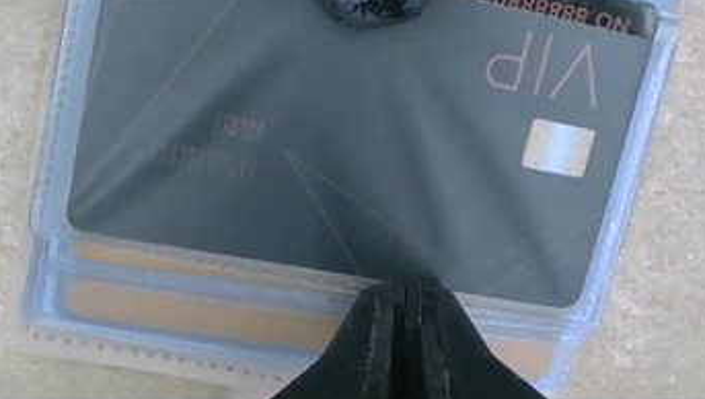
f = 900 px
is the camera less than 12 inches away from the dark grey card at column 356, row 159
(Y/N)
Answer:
Y.
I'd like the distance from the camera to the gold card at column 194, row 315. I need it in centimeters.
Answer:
15.9 centimeters.
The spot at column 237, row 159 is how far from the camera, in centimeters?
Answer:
14.5 centimeters.
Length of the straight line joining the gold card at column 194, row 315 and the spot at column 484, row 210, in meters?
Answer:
0.053 meters.
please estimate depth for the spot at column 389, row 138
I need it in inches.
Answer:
5.7 inches.
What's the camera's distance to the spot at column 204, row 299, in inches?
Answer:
6.1 inches.
